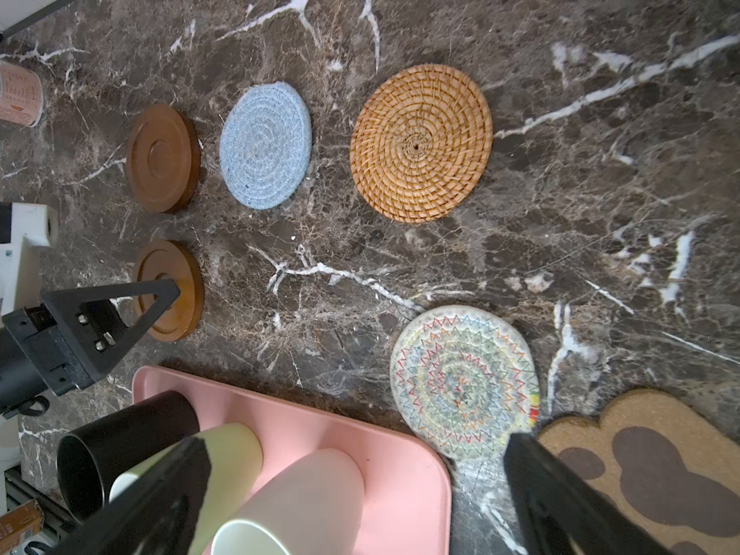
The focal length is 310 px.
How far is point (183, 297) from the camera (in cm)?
34.0
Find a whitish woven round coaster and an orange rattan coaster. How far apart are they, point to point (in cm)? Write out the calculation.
Whitish woven round coaster: at (266, 132), depth ≈ 28.6 cm
Orange rattan coaster: at (423, 130), depth ≈ 23.0 cm
Offset across the image ≈ 13.5 cm
Depth offset = 28.6 − 23.0 = 5.6 cm
Straight-line distance = √(offset across the image² + depth offset²) = √(13.5² + 5.6²) = 14.6 cm
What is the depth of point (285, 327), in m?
0.298
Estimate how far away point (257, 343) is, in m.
0.313
